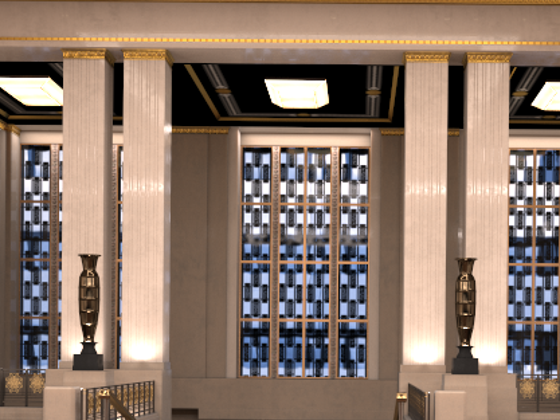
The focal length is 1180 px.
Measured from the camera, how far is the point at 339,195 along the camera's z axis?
90.3 feet

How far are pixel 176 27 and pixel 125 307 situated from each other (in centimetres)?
476

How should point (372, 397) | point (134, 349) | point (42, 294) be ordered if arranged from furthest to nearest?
point (42, 294), point (372, 397), point (134, 349)

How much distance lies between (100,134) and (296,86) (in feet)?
14.4

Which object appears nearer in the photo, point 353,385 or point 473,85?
point 473,85

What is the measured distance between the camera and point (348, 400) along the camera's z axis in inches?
1022

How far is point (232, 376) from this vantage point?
26606 millimetres

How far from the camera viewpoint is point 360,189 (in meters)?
27.5

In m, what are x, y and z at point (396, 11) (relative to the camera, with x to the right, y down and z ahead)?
(1.96, -3.28, 20.25)

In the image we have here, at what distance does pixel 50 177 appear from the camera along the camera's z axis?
28.0 meters

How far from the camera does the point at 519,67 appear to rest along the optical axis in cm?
2183

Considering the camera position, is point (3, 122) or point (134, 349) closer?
point (134, 349)

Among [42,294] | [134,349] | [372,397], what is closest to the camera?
[134,349]

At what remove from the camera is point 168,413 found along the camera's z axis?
20296 mm

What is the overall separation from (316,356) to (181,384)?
3176 millimetres

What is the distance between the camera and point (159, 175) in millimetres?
20361

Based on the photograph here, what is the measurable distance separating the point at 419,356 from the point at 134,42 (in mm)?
7089

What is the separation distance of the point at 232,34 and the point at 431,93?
3463 millimetres

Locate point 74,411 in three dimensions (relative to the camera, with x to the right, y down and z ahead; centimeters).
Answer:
(-256, 251, 1471)

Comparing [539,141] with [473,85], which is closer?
[473,85]

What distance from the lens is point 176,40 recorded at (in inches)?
804

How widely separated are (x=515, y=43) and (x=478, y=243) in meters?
3.37

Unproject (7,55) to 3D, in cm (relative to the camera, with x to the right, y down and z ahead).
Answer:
(-467, -260, 2126)
